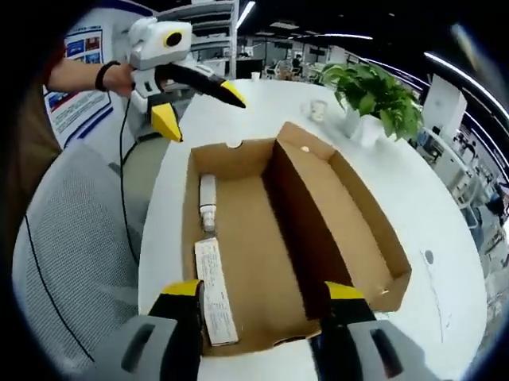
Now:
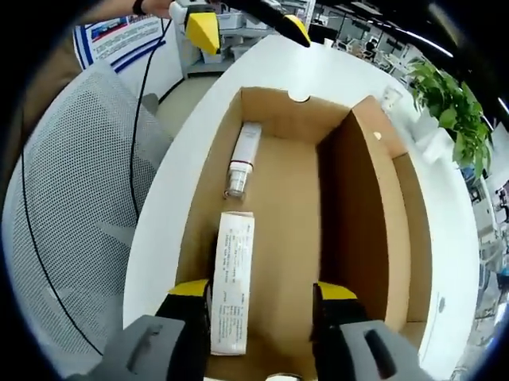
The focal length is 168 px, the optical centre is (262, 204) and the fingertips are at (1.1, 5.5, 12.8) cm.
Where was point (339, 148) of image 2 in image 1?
[276, 171]
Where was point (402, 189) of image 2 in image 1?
[344, 182]
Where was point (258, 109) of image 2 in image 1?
[208, 163]
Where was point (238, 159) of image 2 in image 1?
[205, 203]
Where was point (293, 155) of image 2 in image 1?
[244, 188]
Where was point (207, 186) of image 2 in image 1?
[190, 229]
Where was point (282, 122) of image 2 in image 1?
[228, 167]
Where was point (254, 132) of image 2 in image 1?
[210, 180]
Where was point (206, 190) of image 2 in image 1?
[190, 232]
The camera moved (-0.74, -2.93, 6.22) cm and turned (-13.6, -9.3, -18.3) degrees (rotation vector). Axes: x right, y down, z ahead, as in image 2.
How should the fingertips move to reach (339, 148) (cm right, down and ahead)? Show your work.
Match in image 1: (276, 171)
Lens distortion: too large to triangulate
Depth by eye: about 20.6 cm
Right of the camera: about 10.7 cm
Down from the camera: about -7.8 cm
Offset = (right, down, depth) - fingertips = (10.7, -7.8, 20.6) - (1.1, 5.5, 12.8) = (9.6, -13.3, 7.8) cm
Between the fingers? no
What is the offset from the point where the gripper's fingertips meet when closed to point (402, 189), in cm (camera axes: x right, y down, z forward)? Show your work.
Match in image 1: (344, 182)
Lens distortion: too large to triangulate
Depth by eye: about 21.3 cm
Right of the camera: about 24.2 cm
Down from the camera: about -2.6 cm
Offset = (right, down, depth) - fingertips = (24.2, -2.6, 21.3) - (1.1, 5.5, 12.8) = (23.1, -8.1, 8.5) cm
Between the fingers? no
